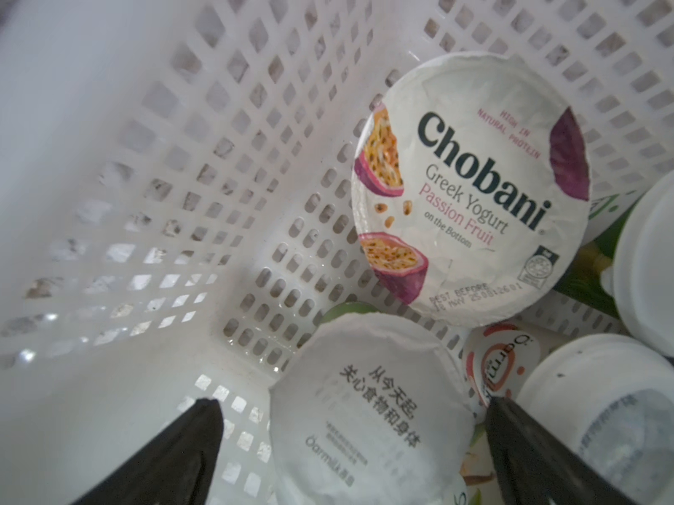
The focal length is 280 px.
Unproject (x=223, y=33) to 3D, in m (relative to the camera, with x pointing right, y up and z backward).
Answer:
(-0.027, 0.049, -0.069)

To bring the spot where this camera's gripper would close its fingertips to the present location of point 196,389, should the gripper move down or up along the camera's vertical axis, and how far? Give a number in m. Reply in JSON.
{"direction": "down", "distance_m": 0.023}

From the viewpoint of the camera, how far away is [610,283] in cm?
12.7

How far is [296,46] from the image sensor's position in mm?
104

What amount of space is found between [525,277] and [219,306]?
156mm

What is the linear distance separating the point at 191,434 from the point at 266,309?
8.8 cm

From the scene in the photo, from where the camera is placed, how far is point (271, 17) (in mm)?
81

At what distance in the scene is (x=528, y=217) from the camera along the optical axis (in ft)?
0.365

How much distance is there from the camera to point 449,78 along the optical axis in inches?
4.25

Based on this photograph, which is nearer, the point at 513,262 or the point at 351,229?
the point at 513,262

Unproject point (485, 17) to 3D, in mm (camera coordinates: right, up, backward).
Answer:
(74, 109, -136)

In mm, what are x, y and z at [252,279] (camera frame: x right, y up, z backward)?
(-48, -15, -166)

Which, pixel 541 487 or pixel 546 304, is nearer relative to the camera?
pixel 541 487

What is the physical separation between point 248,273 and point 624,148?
0.211m

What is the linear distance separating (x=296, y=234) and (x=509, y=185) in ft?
0.358

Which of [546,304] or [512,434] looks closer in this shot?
[512,434]

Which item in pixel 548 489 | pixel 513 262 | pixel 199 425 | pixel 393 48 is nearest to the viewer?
pixel 548 489

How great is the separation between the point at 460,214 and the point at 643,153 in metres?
0.109

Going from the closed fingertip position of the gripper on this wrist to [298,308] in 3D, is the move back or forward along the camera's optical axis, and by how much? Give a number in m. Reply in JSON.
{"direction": "forward", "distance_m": 0.073}

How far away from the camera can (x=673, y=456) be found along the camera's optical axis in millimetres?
93

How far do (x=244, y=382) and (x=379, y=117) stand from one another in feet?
0.501

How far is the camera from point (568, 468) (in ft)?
0.201

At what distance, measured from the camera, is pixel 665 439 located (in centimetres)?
9.1

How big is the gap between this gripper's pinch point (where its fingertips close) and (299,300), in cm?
8.1

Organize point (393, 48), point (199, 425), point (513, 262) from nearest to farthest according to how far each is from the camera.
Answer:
point (199, 425), point (513, 262), point (393, 48)

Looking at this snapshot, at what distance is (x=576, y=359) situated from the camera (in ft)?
0.347

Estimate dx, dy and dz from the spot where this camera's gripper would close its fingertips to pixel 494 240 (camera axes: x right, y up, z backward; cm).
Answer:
(6.0, 5.5, -2.1)
